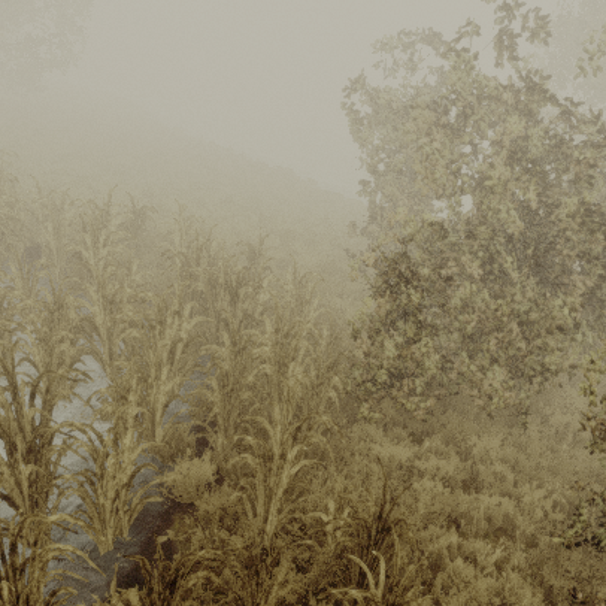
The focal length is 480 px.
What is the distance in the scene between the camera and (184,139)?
29.9 metres

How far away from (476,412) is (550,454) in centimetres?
144

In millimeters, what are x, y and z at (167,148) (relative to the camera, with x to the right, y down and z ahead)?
(-6797, -7990, 26169)

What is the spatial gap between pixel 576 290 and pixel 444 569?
378cm

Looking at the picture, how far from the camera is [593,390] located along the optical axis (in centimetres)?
404

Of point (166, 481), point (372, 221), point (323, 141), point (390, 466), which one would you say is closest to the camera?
point (166, 481)

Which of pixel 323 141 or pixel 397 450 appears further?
pixel 323 141

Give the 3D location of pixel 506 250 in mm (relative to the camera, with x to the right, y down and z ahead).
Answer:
(2945, -767, 6576)

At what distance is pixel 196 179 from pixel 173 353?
14.7m

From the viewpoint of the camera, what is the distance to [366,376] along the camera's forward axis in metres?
6.84

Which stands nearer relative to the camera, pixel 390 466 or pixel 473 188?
pixel 390 466

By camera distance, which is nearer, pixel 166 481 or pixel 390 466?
pixel 166 481

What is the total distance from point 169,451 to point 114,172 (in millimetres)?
15311

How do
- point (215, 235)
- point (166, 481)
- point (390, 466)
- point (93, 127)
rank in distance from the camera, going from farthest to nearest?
point (93, 127) > point (215, 235) > point (390, 466) > point (166, 481)

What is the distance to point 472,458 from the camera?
6295 mm

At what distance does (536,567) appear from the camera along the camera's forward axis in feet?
17.2

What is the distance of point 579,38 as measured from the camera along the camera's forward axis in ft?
62.8

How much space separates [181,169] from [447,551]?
20061 mm

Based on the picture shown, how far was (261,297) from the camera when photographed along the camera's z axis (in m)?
8.37

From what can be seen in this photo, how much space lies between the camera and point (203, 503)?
4861 mm

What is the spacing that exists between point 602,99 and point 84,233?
22.3 meters

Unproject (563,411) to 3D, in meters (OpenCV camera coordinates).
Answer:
(4.62, 1.91, 7.87)
